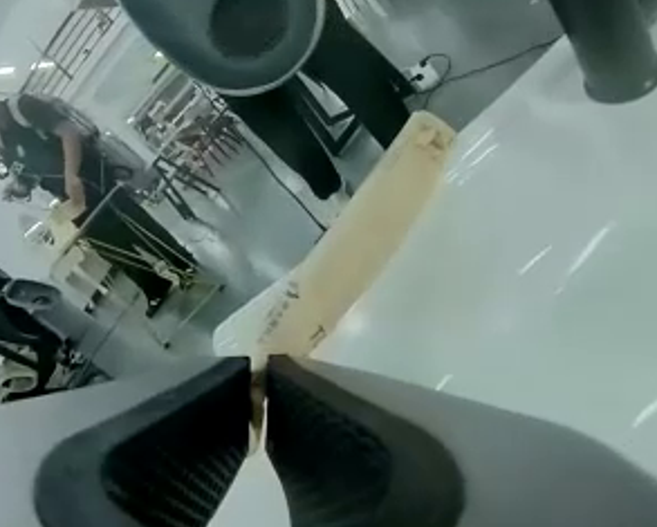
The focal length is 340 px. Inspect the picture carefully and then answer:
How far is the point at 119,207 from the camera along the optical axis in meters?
1.418

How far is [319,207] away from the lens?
146.0cm

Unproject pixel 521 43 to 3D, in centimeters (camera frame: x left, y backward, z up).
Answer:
(-77.3, -105.3, 77.9)

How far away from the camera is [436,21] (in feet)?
5.733

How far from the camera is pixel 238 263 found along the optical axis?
1.657m

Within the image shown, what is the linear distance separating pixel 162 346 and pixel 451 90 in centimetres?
181.7

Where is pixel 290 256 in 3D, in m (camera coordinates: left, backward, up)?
(0.153, -1.374, 0.025)

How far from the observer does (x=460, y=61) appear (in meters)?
1.301

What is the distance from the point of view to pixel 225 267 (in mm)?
1742

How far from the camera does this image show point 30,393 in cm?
126.2

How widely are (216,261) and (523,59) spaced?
1.748 meters

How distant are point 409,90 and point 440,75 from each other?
0.159 metres

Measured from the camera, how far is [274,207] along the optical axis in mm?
1792

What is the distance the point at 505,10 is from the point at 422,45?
54.2cm
